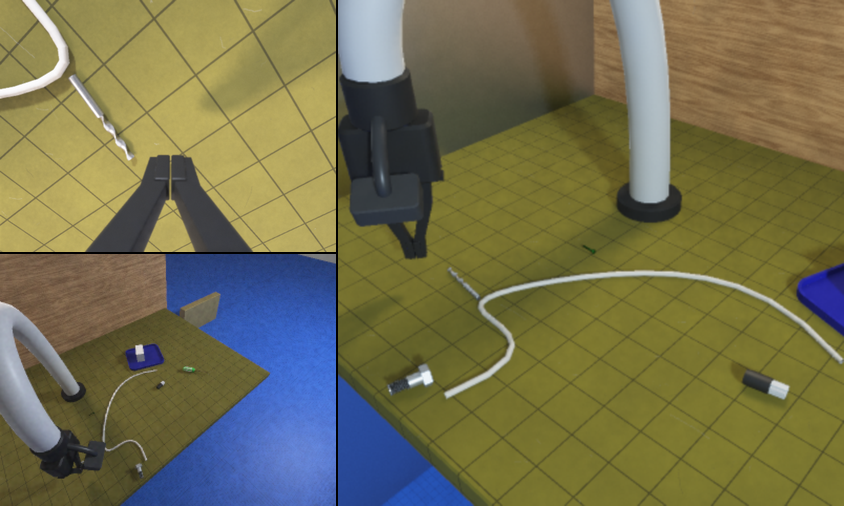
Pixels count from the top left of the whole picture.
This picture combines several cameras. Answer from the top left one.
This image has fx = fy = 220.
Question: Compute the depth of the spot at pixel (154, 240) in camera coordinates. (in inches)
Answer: It's about 8.2 inches away.

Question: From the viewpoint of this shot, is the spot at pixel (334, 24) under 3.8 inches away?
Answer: No

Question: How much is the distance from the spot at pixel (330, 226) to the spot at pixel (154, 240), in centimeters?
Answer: Around 16.3 centimeters.

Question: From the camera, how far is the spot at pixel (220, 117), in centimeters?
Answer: Its depth is about 15.5 centimeters.

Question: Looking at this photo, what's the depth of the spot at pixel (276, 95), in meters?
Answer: 0.147 meters or so.

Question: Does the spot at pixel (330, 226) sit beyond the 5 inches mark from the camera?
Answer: Yes

